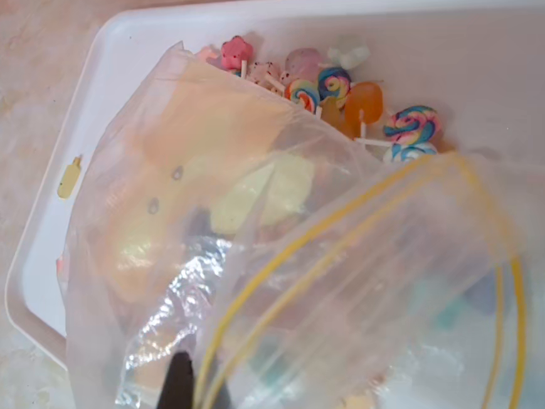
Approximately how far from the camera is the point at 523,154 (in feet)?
0.72

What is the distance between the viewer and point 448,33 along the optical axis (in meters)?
0.24

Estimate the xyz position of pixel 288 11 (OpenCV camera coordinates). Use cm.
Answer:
(1.0, -12.8, 29.1)

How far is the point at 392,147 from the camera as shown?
0.764 feet

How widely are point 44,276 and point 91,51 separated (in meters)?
0.20

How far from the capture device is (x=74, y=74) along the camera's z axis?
38.4cm

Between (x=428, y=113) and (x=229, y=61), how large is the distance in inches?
5.19

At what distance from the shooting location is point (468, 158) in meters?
0.22

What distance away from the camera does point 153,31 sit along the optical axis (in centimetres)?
34.8

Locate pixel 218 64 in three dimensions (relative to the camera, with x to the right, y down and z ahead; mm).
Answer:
(-41, -97, 300)

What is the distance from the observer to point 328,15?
0.911 feet

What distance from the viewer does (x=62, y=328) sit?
31.4cm

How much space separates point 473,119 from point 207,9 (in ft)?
0.67

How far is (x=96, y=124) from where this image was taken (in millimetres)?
349

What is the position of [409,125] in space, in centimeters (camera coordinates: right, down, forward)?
(6.7, -4.0, 23.1)
